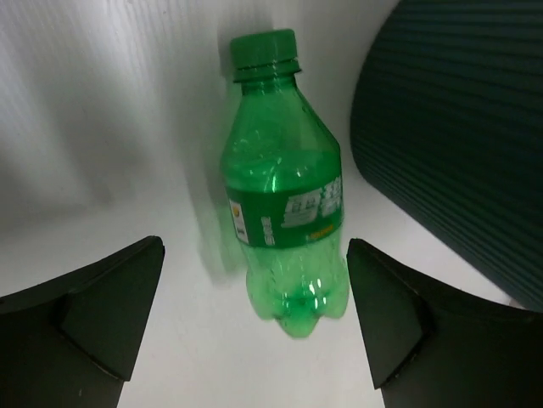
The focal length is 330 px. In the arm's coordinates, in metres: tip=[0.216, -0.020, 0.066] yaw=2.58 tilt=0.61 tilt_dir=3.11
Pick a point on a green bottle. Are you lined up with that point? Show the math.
Green bottle: pixel (284, 186)
Where the gripper would land if lowered vertically: (231, 220)
Offset right in the image ≈ 0.019 m
Offset up in the image ≈ 0.023 m
Image right, in the arm's axes = (cos(yaw), sin(yaw)) = (cos(2.58), sin(2.58)) = (-0.846, 0.533)
Image up, in the arm's axes = (-sin(yaw), cos(yaw)) = (-0.533, -0.846)
Move = offset right · image right + offset up · image up = 0.019 · (-0.846, 0.533) + 0.023 · (-0.533, -0.846) = (-0.028, -0.009) m
Target = tip + move = (0.216, -0.020) + (-0.028, -0.009) = (0.188, -0.029) m
Distance to move = √((-0.028)² + (-0.009)²) = 0.029 m
Lined up (within 0.02 m)? 0.029 ≥ 0.02, so no
